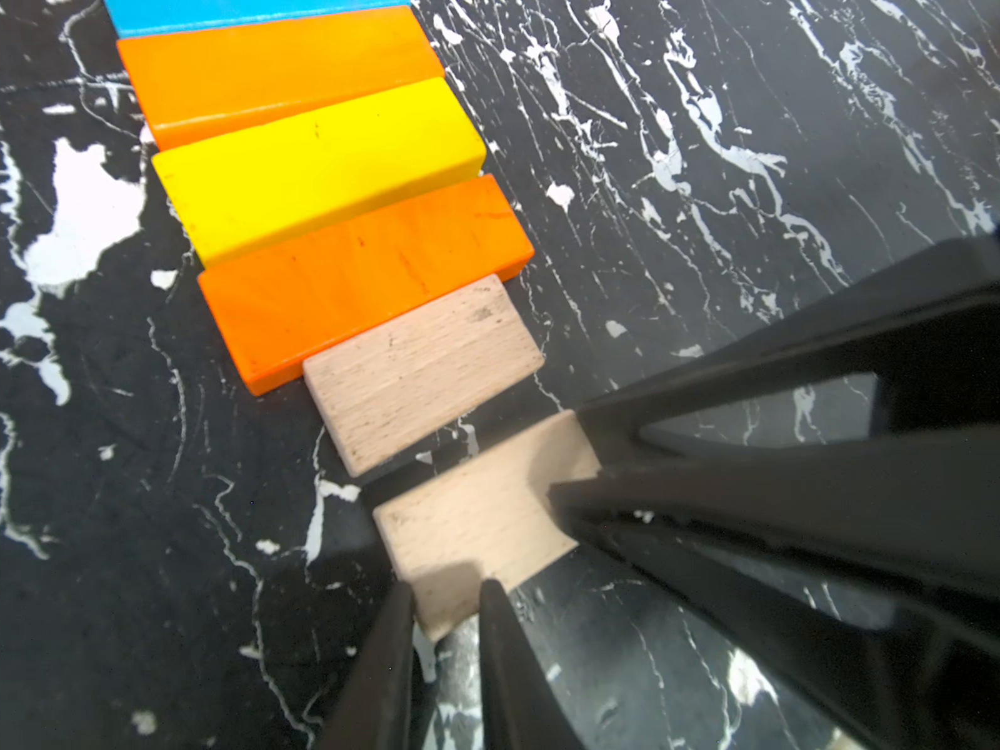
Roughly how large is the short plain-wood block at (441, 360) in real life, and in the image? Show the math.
Real size ≈ 5.5 cm
Edge pixels: (325, 421), (520, 319)
Size in the image = √((520 - 325)² + (421 - 319)²) = 220 px
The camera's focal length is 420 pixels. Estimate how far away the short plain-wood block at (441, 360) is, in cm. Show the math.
Depth = focal length · real size / size in the image = 420 · 5.5 / 220 = 10.5 cm
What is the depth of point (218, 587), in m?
0.10
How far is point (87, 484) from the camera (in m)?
0.10
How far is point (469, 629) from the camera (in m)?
0.11
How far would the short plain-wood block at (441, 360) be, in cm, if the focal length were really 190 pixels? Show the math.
Depth = focal length · real size / size in the image = 190 · 5.5 / 220 = 4.8 cm
